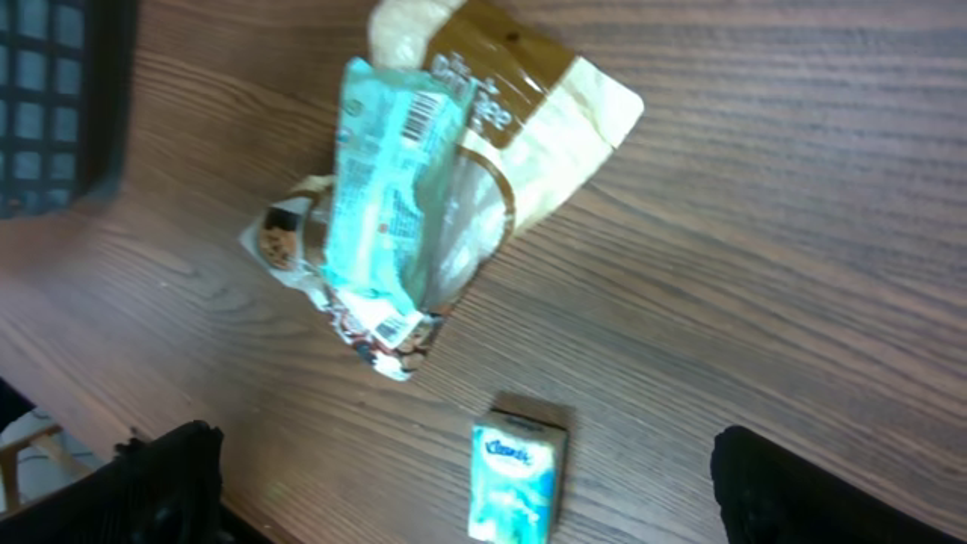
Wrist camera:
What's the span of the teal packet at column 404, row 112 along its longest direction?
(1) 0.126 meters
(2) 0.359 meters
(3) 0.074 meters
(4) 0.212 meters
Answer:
(1) 0.126 meters
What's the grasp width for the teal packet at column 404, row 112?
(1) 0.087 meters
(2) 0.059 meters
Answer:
(2) 0.059 meters
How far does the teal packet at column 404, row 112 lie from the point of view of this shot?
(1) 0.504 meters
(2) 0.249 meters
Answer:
(2) 0.249 meters
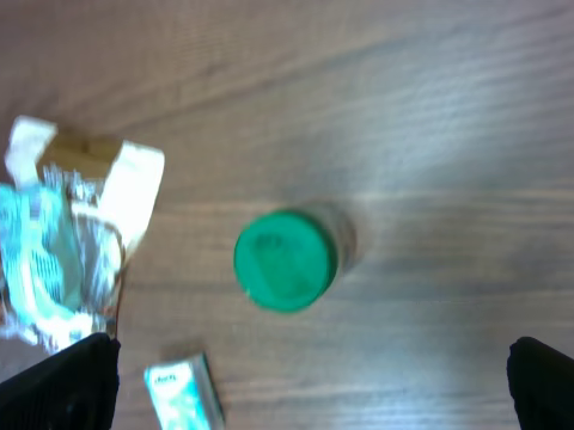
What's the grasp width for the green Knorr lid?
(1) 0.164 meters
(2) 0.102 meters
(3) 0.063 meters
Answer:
(3) 0.063 meters
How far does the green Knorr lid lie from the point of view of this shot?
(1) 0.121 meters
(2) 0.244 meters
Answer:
(2) 0.244 meters
